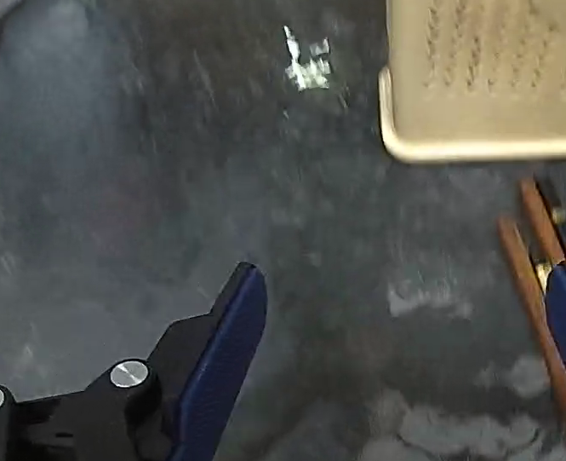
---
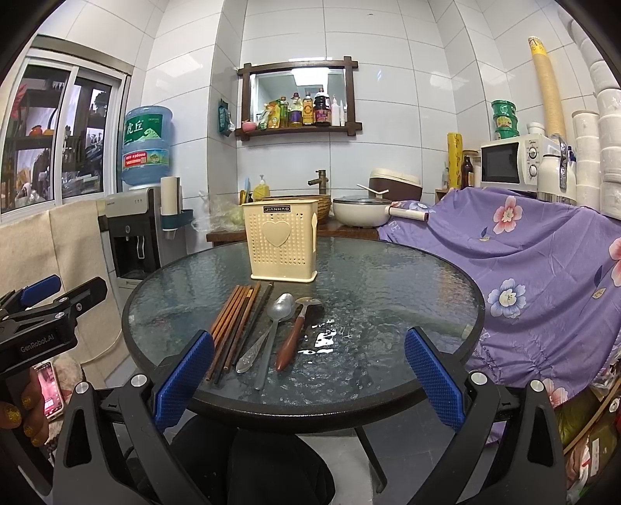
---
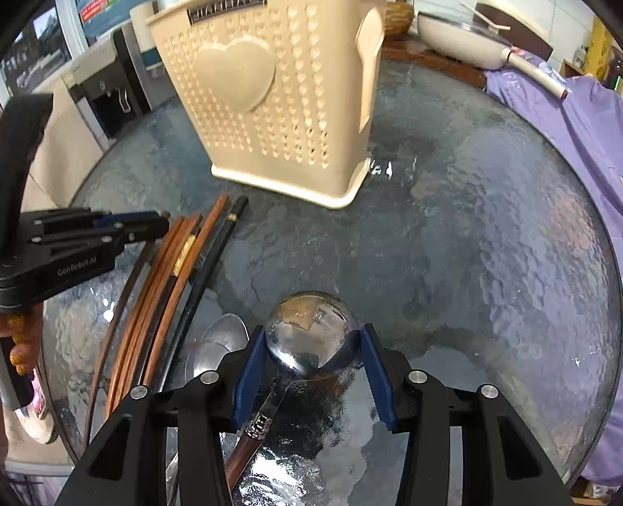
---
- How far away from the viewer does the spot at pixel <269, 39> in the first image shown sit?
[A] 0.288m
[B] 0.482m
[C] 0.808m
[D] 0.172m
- A
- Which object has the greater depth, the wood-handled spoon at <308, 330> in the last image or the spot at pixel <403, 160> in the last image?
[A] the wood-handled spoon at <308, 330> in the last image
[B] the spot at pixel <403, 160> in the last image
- B
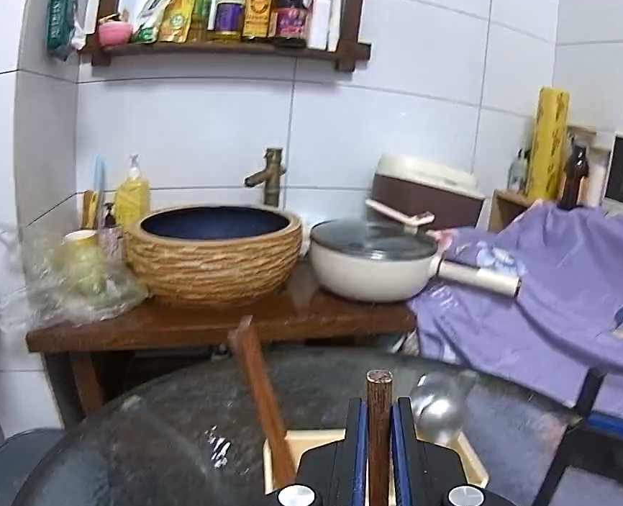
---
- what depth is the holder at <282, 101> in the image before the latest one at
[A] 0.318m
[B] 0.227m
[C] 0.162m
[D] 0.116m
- D
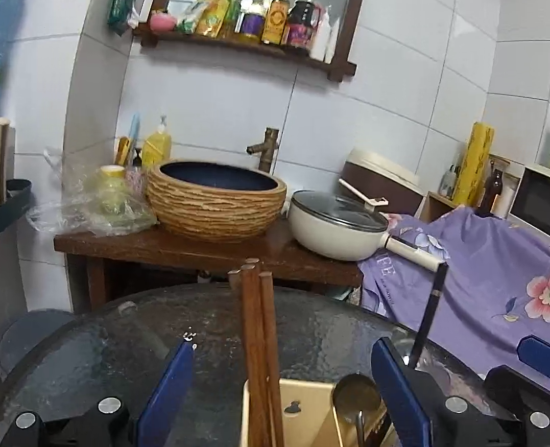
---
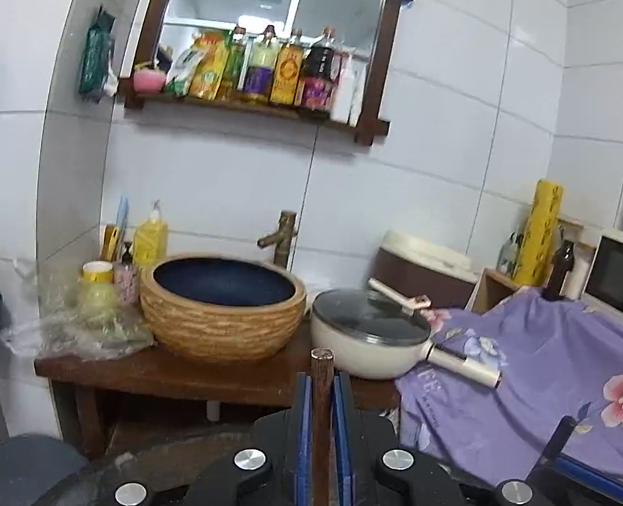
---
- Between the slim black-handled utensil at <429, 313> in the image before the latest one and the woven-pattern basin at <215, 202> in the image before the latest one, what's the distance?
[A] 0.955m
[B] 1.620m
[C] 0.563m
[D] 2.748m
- C
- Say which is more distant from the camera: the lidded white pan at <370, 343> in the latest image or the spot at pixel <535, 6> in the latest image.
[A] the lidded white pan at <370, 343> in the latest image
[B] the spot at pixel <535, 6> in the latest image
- B
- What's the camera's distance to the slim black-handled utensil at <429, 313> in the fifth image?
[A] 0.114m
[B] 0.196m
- B
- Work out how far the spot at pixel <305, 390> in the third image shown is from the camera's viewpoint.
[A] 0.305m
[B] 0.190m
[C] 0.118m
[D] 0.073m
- C
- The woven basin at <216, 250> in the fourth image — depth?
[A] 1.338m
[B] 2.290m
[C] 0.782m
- C
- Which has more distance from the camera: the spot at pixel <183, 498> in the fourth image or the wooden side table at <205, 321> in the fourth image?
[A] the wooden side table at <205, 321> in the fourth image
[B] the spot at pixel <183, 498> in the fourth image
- A
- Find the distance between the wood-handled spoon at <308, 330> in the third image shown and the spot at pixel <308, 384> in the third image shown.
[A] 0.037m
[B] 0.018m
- A
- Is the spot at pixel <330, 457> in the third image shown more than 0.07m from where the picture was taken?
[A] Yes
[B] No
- A
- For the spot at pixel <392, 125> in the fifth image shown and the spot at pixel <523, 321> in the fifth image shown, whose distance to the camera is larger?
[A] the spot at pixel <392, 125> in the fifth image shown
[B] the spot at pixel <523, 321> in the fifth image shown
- A
